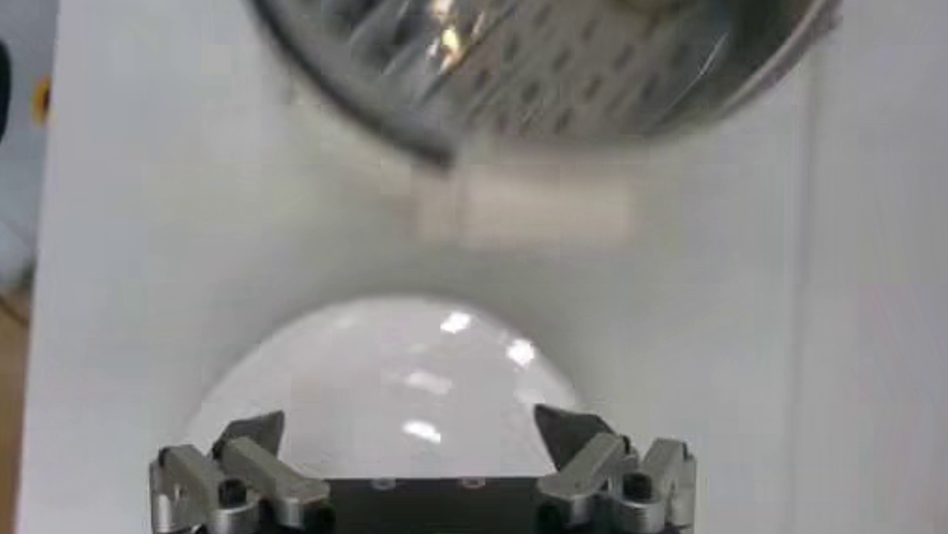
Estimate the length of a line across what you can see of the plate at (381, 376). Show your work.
Actual size ≈ 24.8 cm
Edge pixels: (215, 387), (570, 387)
Apparent size = 570 - 215 = 355 px
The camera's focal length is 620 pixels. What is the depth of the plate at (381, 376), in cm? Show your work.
Distance = focal length × actual size / apparent size = 620 × 24.8 / 355 = 43.3 cm
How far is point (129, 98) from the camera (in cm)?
42.8
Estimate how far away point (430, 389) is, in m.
0.447
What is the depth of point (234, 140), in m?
0.437
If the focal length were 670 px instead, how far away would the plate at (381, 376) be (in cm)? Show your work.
Distance = focal length × actual size / apparent size = 670 × 24.8 / 355 = 46.8 cm
